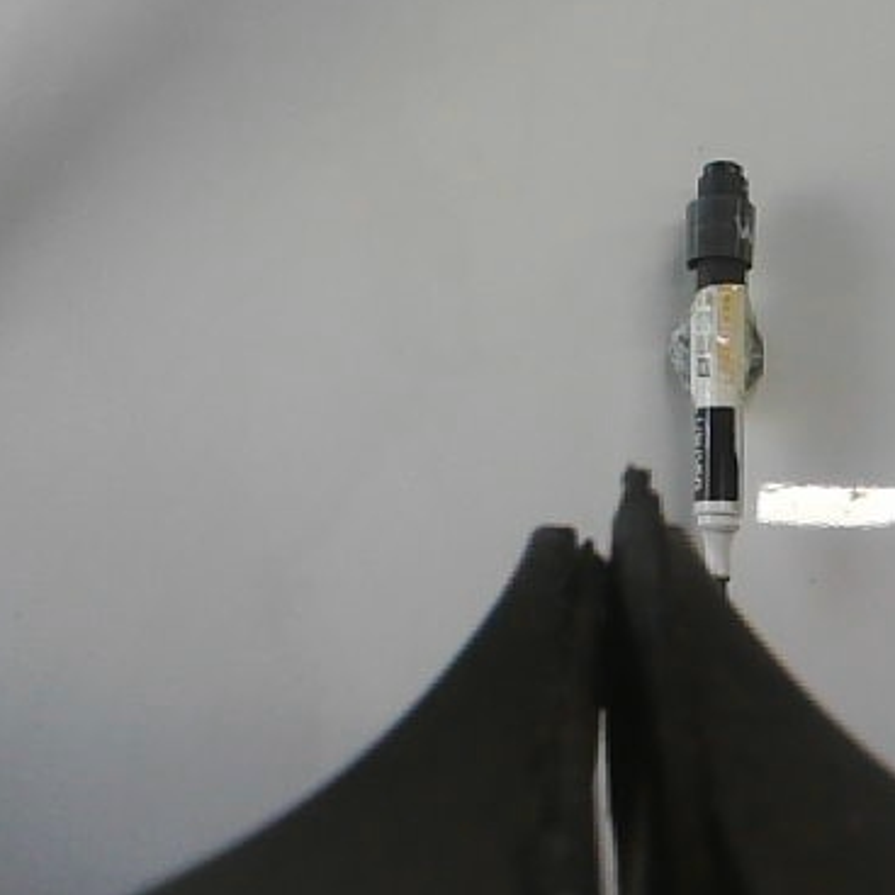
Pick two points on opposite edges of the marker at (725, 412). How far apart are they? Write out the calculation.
Real size ≈ 12.9 cm
Endpoints: (721, 161), (728, 579)
Size in pixels = sqrt((728 - 721)^2 + (579 - 161)^2) = 418 px
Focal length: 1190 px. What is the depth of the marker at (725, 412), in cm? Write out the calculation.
Depth = focal length * real size / size in pixels = 1190 * 12.9 / 418 = 36.7 cm
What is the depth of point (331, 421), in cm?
38.7
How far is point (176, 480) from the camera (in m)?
0.385
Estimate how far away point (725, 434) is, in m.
0.354
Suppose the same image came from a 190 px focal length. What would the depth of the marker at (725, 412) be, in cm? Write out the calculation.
Depth = focal length * real size / size in pixels = 190 * 12.9 / 418 = 5.9 cm
